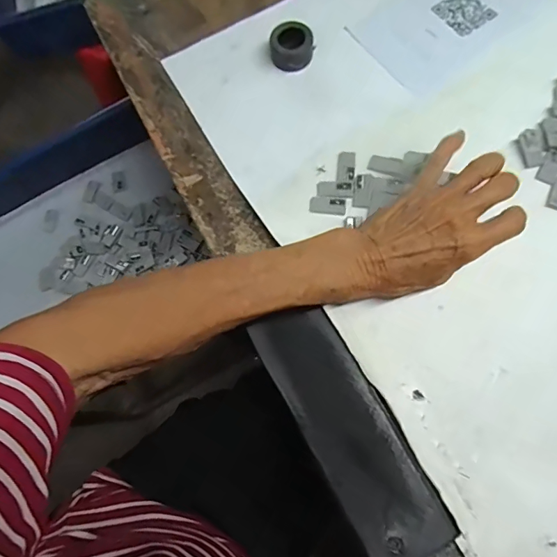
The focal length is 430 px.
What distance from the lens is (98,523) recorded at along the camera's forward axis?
346mm

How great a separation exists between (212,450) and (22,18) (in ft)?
1.933

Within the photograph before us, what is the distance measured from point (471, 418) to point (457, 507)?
5.8 cm

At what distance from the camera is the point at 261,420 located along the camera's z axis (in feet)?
1.847

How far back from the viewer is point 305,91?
1.269 feet

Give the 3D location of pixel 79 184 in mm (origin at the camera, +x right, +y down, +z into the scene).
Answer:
(-257, -121, 561)

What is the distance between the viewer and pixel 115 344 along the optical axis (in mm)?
231

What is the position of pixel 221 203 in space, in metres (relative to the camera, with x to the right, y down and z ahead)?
(-0.047, -0.062, 0.360)

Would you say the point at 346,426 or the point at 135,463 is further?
the point at 135,463

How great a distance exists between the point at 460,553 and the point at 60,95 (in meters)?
1.290

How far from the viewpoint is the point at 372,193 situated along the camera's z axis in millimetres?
352

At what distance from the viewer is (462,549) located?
10.89 inches

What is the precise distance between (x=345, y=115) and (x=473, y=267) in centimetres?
16.6

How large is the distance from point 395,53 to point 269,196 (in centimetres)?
18.1

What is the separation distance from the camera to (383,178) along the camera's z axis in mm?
354

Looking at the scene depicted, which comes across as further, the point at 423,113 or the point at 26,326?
the point at 423,113

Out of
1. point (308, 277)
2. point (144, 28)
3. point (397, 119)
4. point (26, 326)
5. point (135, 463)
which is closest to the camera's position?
point (26, 326)

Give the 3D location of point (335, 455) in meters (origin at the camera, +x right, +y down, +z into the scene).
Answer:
(0.039, 0.119, 0.291)

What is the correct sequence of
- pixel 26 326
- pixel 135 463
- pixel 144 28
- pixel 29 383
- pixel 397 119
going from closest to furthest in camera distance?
pixel 29 383
pixel 26 326
pixel 397 119
pixel 144 28
pixel 135 463

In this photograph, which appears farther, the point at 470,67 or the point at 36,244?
the point at 36,244

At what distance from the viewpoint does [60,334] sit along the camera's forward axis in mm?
225

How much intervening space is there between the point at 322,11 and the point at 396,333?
1.013ft

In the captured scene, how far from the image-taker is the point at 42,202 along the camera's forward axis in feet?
1.812
